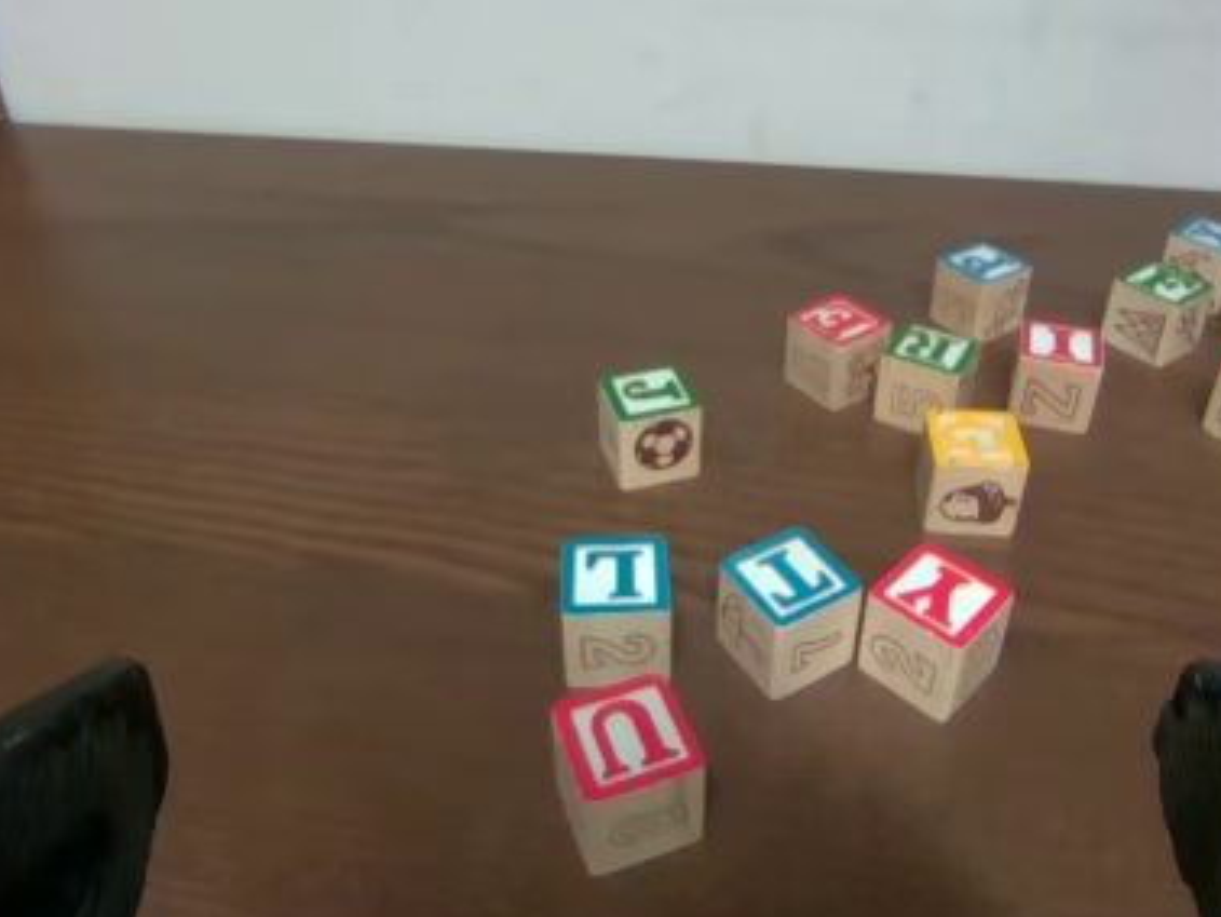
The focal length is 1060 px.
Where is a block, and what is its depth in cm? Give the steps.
Position in the image: (937, 623)
Endpoints: (893, 693), (970, 569)
Size in the image = sqrt((970 - 893)^2 + (693 - 569)^2) = 146 px
Real size ≈ 4.1 cm
Distance = focal length * real size / size in the image = 1060 * 4.1 / 146 = 29.8 cm
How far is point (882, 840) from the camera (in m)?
0.262
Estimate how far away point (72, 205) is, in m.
0.581
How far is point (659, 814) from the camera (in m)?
0.248
